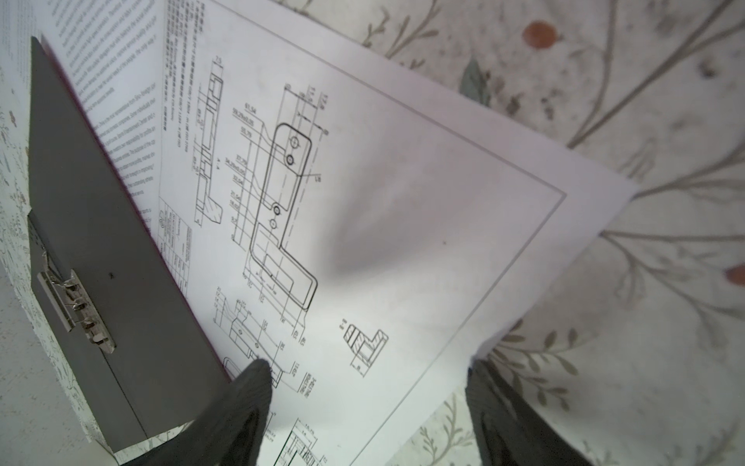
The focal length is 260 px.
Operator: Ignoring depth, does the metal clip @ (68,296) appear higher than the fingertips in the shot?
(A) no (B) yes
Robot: (B) yes
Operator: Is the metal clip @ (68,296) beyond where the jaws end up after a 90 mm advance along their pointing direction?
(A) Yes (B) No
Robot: (A) Yes
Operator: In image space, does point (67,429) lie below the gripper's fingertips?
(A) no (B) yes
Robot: (B) yes
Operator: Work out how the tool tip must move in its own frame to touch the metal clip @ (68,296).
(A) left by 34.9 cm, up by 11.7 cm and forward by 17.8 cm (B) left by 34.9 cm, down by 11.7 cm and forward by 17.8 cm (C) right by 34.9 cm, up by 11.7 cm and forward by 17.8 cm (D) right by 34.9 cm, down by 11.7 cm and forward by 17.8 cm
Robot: (B) left by 34.9 cm, down by 11.7 cm and forward by 17.8 cm
